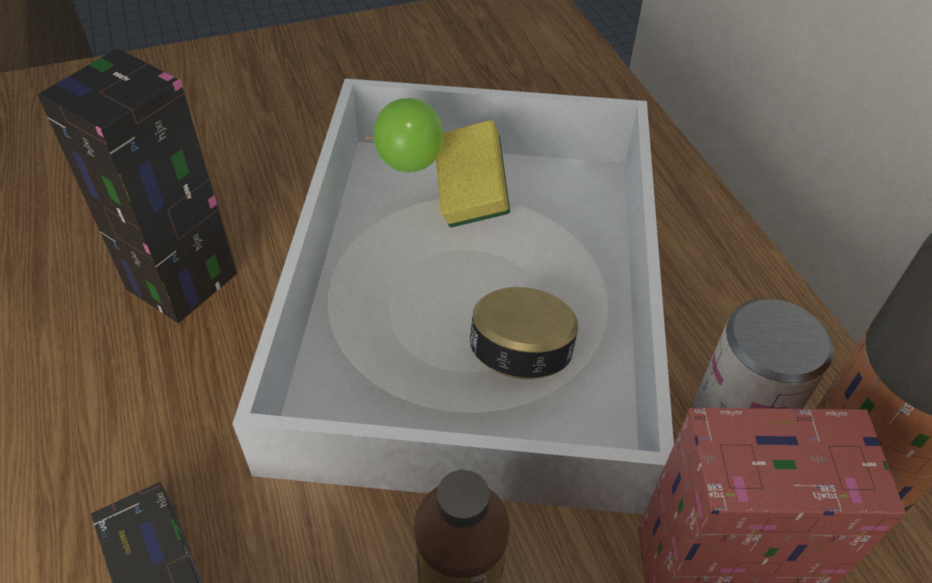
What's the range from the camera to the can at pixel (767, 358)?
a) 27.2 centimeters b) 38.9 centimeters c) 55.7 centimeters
c)
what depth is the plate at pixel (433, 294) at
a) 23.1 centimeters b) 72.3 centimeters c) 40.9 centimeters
b)
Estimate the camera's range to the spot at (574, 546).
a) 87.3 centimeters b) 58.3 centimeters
b)
